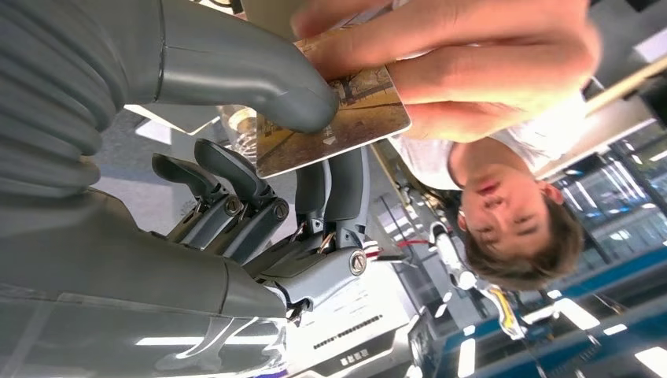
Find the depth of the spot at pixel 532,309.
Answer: 176.6 centimeters.
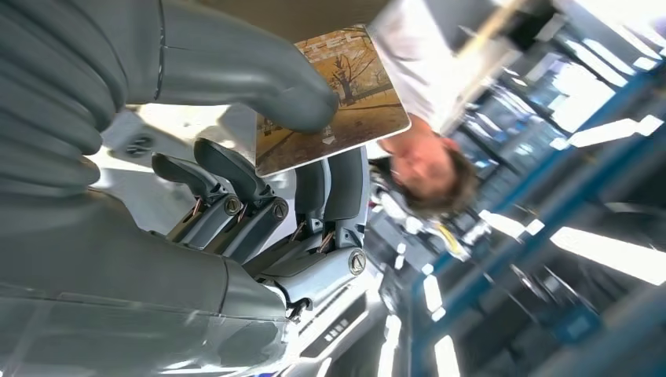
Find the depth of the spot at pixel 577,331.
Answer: 179.5 centimeters.
